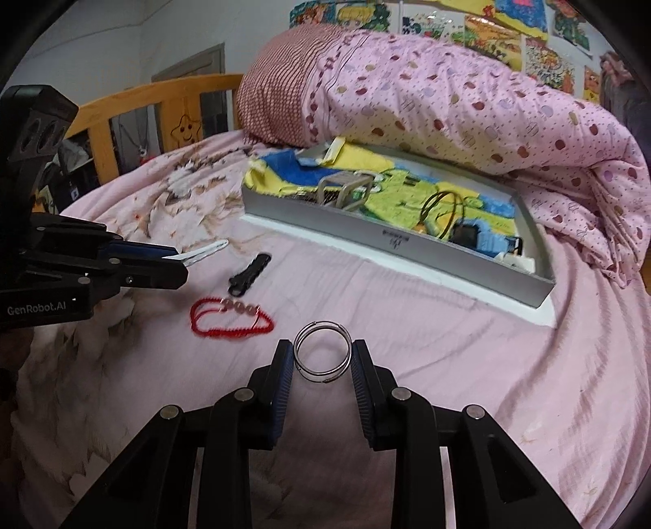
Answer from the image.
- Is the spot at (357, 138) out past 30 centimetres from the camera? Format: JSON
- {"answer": true}
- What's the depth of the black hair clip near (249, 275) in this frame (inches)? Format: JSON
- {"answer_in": 7.7}
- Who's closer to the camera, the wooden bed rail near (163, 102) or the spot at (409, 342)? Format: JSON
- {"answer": "spot at (409, 342)"}
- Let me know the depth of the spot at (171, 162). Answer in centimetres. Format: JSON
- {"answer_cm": 38.4}
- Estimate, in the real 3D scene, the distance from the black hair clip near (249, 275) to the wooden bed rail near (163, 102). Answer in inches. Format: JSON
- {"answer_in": 21.0}
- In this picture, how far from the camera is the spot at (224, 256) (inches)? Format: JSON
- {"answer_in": 8.5}
